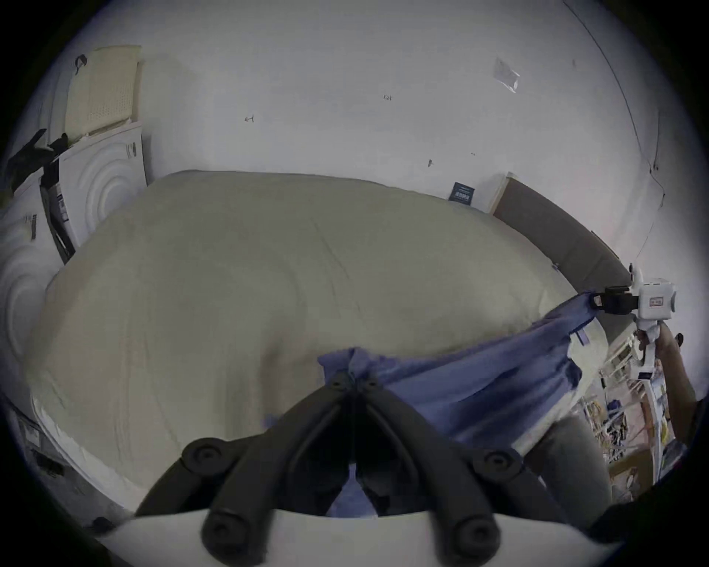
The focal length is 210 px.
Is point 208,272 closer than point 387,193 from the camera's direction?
Yes

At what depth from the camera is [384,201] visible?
79.5cm

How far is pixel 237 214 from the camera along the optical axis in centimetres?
49.3

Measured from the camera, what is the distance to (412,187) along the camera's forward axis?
43.39 inches

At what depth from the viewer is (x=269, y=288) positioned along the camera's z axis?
0.332m

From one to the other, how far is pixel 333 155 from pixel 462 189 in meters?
0.828

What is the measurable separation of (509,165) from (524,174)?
18.5cm

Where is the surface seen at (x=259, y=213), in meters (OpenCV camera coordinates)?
(-0.260, -0.194, 0.516)

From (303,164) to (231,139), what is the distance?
40.0 centimetres

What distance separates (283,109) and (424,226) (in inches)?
33.00

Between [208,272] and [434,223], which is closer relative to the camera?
[208,272]

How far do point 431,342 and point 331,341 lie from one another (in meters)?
0.165

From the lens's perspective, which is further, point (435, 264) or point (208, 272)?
point (435, 264)

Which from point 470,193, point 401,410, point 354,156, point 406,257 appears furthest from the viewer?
point 470,193

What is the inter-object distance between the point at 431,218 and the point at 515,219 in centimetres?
73.8

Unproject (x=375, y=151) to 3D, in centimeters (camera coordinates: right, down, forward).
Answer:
(10.5, -68.0, 93.7)

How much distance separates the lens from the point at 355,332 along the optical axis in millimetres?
309

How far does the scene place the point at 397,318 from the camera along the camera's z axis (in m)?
0.349

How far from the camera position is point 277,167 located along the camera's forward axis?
2.969ft

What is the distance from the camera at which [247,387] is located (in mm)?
210

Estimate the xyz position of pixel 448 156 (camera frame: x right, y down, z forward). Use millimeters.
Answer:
(539, -737, 988)

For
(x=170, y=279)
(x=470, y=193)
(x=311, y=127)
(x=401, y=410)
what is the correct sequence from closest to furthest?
(x=401, y=410), (x=170, y=279), (x=311, y=127), (x=470, y=193)

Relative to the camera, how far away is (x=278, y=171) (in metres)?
0.916
